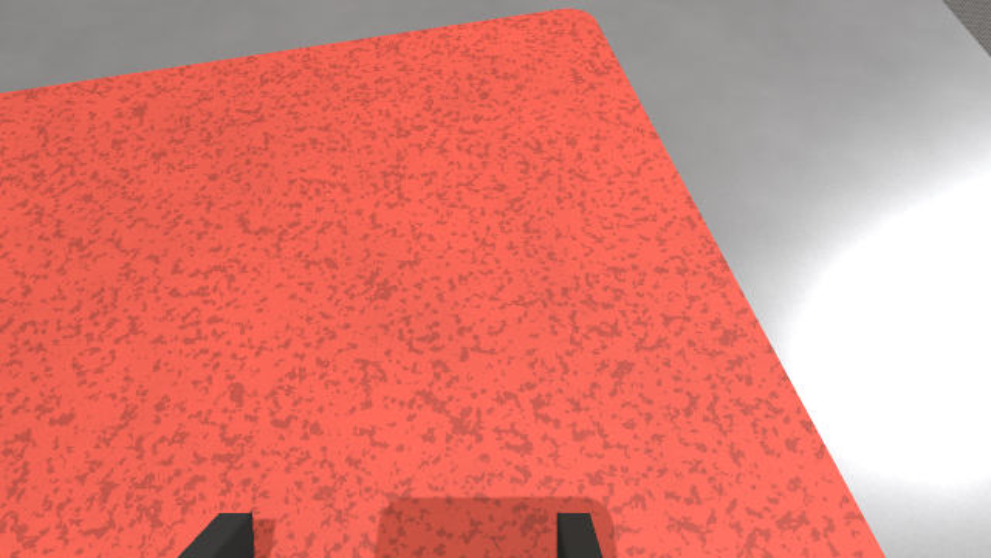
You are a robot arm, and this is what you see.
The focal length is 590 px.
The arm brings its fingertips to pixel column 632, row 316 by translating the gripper 5.5 centimetres to the right, 4.1 centimetres up and 4.6 centimetres forward.
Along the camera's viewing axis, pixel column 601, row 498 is 13.4 centimetres out.
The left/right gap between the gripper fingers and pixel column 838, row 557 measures 9.1 centimetres to the right.
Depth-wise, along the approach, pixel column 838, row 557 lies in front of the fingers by 0.7 centimetres.
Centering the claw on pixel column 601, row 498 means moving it 4.2 centimetres to the right and 0.5 centimetres up.
